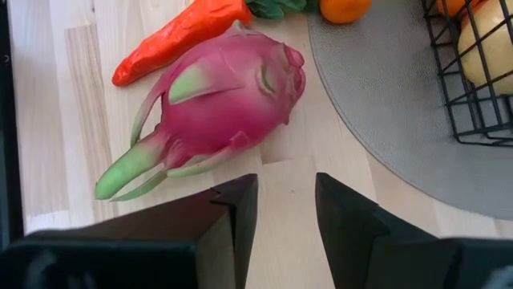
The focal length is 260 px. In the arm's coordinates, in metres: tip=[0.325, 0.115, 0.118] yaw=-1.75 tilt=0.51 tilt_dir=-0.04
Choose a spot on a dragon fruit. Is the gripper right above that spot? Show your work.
Dragon fruit: pixel (228, 89)
Spot straight below the gripper: (280, 187)
Error right in the picture: about -0.031 m
Error up in the picture: about 0.057 m
Picture right, in the arm's axes = (cos(yaw), sin(yaw)) = (cos(-1.75), sin(-1.75)) = (-0.178, -0.984)
Picture up, in the arm's axes = (-sin(yaw), cos(yaw)) = (0.984, -0.178)
Move = error right * picture right + error up * picture up = -0.031 * (-0.178, -0.984) + 0.057 * (0.984, -0.178) = (0.062, 0.020) m
Target = tip + move = (0.325, 0.115) + (0.062, 0.020) = (0.387, 0.135) m
Distance to move = sqrt(0.062^2 + 0.020^2) = 0.065 m
Lined up (within 0.02 m)? 0.065 >= 0.02, so no
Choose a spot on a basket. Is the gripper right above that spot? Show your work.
Basket: pixel (469, 99)
Spot straight below the gripper: (280, 187)
Error right in the picture: about 0.144 m
Error up in the picture: about 0.066 m
Picture right, in the arm's axes = (cos(yaw), sin(yaw)) = (cos(-1.75), sin(-1.75)) = (-0.178, -0.984)
Picture up, in the arm's axes = (-sin(yaw), cos(yaw)) = (0.984, -0.178)
Move = error right * picture right + error up * picture up = 0.144 * (-0.178, -0.984) + 0.066 * (0.984, -0.178) = (0.039, -0.153) m
Target = tip + move = (0.325, 0.115) + (0.039, -0.153) = (0.364, -0.038) m
Distance to move = sqrt(0.039^2 + (-0.153)^2) = 0.158 m
Lined up (within 0.02 m)? 0.158 >= 0.02, so no
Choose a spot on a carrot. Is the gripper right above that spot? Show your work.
Carrot: pixel (205, 19)
Spot straight below the gripper: (280, 187)
Error right in the picture: about -0.062 m
Error up in the picture: about 0.140 m
Picture right, in the arm's axes = (cos(yaw), sin(yaw)) = (cos(-1.75), sin(-1.75)) = (-0.178, -0.984)
Picture up, in the arm's axes = (-sin(yaw), cos(yaw)) = (0.984, -0.178)
Move = error right * picture right + error up * picture up = -0.062 * (-0.178, -0.984) + 0.140 * (0.984, -0.178) = (0.149, 0.036) m
Target = tip + move = (0.325, 0.115) + (0.149, 0.036) = (0.474, 0.151) m
Distance to move = sqrt(0.149^2 + 0.036^2) = 0.153 m
Lined up (within 0.02 m)? 0.153 >= 0.02, so no
